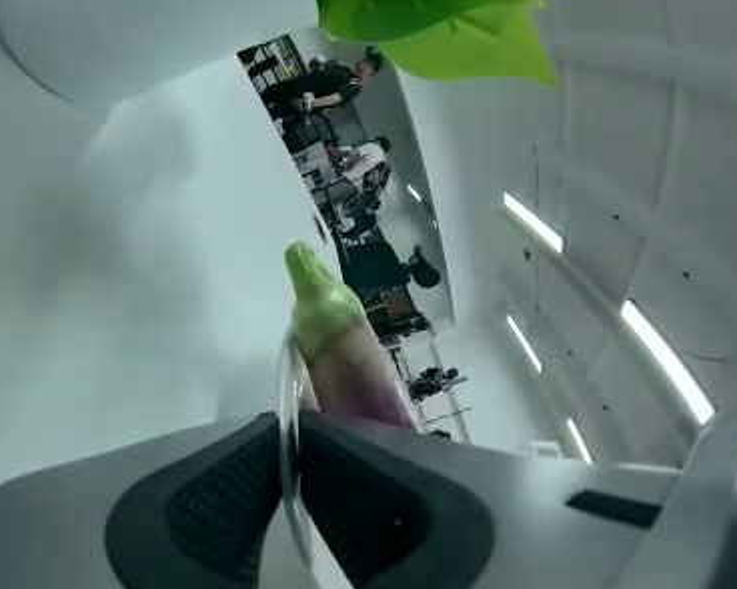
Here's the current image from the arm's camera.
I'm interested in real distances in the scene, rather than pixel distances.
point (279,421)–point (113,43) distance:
0.142m
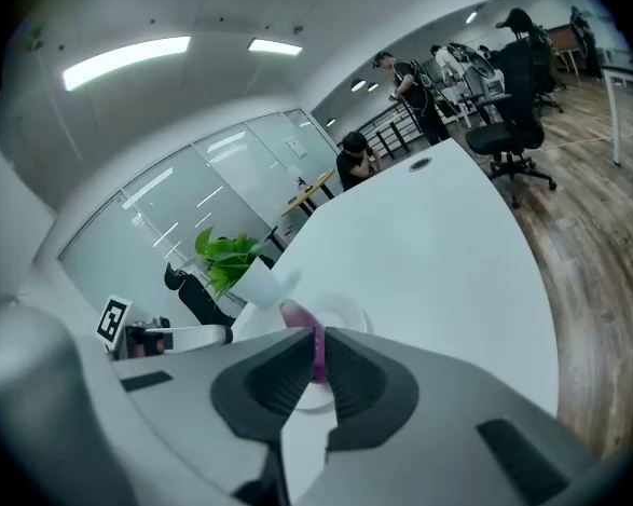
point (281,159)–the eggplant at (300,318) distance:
3.224m
